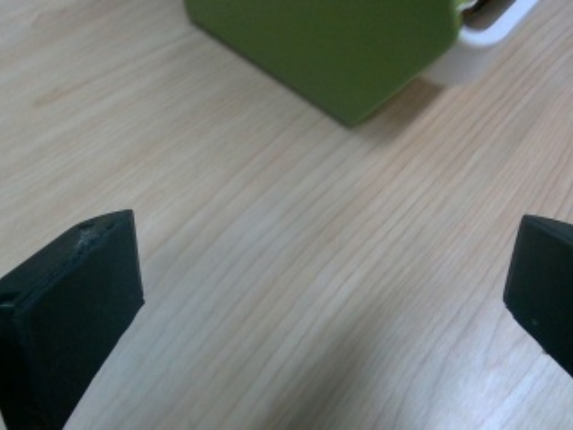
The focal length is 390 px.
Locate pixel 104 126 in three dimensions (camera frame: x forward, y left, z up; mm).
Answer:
(186, 87, 43)

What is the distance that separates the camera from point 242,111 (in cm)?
19.2

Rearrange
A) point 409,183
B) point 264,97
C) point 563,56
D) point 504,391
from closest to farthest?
point 504,391 → point 409,183 → point 264,97 → point 563,56

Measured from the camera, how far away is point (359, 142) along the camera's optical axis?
18.5cm

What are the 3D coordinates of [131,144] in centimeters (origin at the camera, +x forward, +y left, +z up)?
(18.1, 7.2, 3.3)

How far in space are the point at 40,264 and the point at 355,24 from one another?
12.8cm

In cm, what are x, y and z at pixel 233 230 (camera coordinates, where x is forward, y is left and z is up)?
(16.1, 2.2, -0.6)

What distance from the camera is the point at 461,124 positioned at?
0.19 meters

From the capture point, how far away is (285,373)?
135mm

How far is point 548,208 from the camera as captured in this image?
0.557ft

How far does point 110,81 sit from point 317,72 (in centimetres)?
10.8

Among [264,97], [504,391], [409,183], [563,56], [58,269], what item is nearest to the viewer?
[58,269]

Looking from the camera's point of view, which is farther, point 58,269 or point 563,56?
point 563,56

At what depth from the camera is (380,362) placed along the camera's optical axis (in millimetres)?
138

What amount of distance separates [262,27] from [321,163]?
0.07 metres

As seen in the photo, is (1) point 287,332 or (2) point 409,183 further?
(2) point 409,183

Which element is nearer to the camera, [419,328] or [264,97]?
[419,328]

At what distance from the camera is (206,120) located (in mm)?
189

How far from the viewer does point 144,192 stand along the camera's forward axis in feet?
0.55

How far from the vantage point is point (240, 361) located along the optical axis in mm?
137

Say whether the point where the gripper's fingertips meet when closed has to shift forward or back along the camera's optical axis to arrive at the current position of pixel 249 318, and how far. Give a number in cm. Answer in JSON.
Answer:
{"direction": "forward", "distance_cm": 3.0}

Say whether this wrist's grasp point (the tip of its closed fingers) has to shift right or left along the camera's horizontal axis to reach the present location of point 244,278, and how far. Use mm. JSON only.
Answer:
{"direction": "left", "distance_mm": 26}

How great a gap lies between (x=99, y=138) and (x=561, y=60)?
0.25 meters

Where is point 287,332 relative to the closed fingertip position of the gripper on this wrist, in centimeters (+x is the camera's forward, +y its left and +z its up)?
(2.8, 0.9, -3.5)

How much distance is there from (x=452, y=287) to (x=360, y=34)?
0.10m

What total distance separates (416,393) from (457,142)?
0.12 metres

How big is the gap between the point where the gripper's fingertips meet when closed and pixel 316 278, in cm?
4.2
